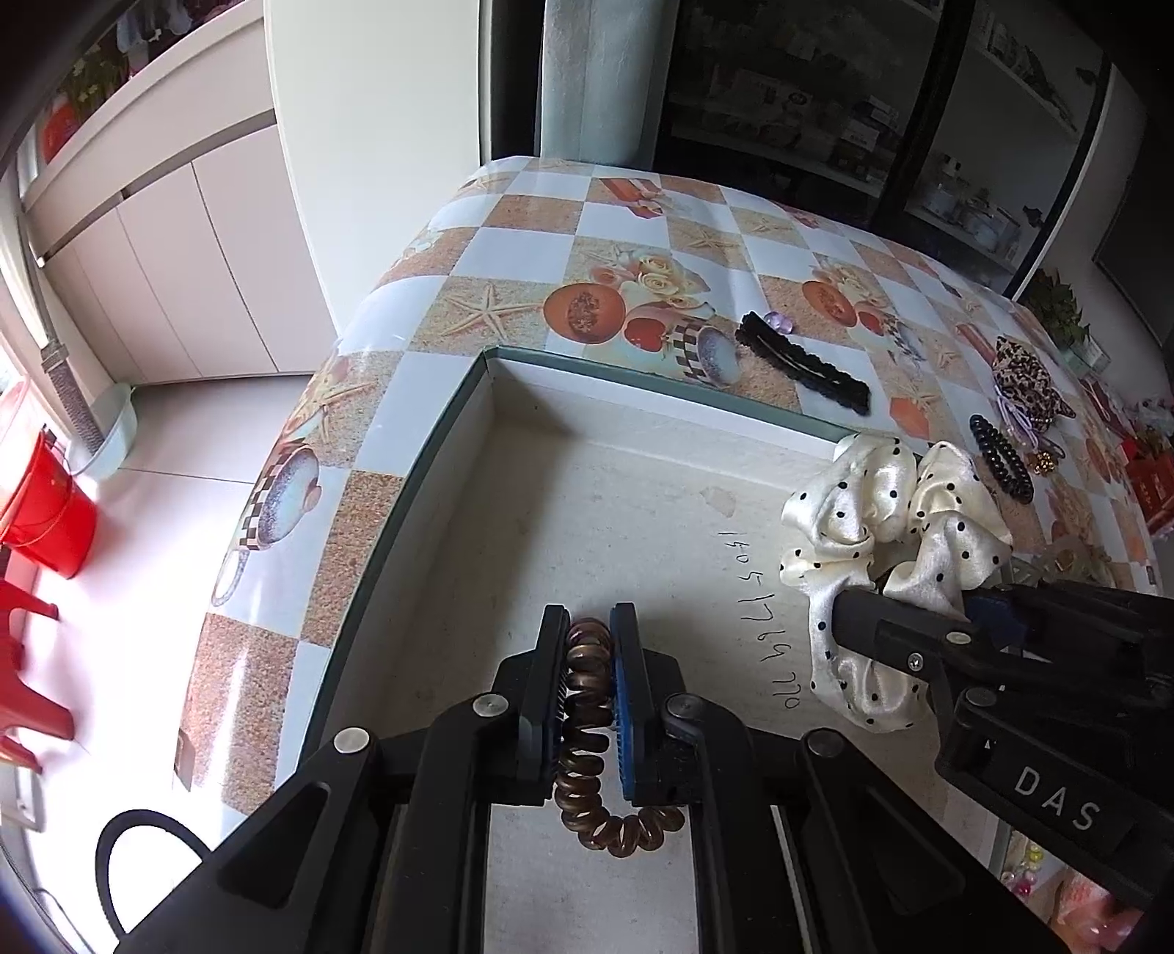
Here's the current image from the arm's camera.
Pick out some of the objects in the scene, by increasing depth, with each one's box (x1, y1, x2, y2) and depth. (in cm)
- shallow white box: [307, 356, 994, 954]; 15.5 cm
- black hair clip: [736, 312, 870, 416]; 20.8 cm

